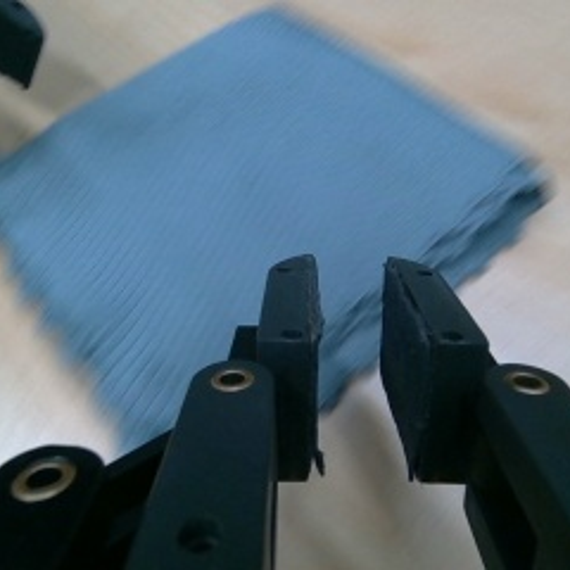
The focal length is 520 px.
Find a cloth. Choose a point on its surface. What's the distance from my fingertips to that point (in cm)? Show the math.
Where the fingertips would meet: pixel (348, 314), depth ≈ 11.2 cm
Cloth: pixel (264, 153), depth ≈ 16.5 cm
Forward = object depth − fingertip depth = 16.5 − 11.2 = 5.3 cm
Right of the fingertips ≈ -2.3 cm
Down from the fingertips ≈ -4.9 cm
Total distance = √(forward² + right² + down²) = √(5.3² + (-2.3)² + (-4.9)²) = 7.6 cm
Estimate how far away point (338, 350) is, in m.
0.121
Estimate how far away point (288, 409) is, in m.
0.075
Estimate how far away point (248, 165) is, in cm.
16.4
